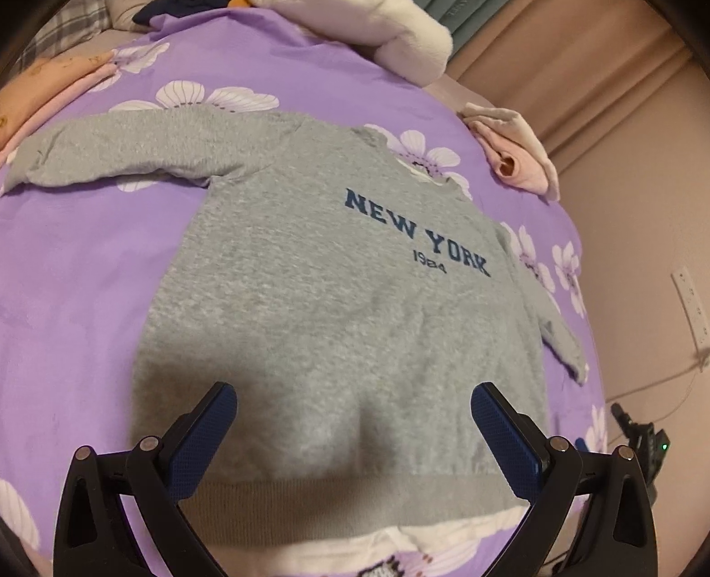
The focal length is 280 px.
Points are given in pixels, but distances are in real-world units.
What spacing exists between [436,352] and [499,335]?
0.113 metres

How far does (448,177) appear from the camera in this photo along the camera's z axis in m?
0.428

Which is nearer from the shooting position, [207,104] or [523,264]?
[207,104]

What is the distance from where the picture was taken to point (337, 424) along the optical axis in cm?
14.9

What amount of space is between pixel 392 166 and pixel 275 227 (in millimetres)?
220

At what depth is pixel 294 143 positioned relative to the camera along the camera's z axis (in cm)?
27.1

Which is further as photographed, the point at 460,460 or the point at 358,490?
the point at 460,460

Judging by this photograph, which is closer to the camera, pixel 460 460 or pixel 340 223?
pixel 460 460

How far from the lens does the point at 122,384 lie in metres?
0.107

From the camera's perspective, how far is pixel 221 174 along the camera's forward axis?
0.195m

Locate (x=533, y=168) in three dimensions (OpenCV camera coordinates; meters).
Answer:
(0.402, -0.277, 0.494)

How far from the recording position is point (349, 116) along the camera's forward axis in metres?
0.382

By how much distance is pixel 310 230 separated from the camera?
220 mm

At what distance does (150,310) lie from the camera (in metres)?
0.130

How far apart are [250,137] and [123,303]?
208 millimetres

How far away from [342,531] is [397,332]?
14.7cm

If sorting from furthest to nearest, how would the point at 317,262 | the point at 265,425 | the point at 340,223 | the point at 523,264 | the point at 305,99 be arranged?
the point at 523,264, the point at 305,99, the point at 340,223, the point at 317,262, the point at 265,425

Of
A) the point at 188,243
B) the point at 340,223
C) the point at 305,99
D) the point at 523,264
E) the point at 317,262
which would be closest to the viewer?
the point at 188,243

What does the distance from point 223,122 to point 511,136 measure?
57.0 cm

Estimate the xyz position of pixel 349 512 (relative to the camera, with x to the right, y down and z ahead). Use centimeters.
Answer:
(-0.3, 12.7, 12.2)

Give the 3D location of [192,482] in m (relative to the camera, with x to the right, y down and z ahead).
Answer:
(-0.050, 0.059, 0.059)

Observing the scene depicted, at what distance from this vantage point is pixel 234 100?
0.275 m

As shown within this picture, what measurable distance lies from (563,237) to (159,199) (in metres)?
0.883
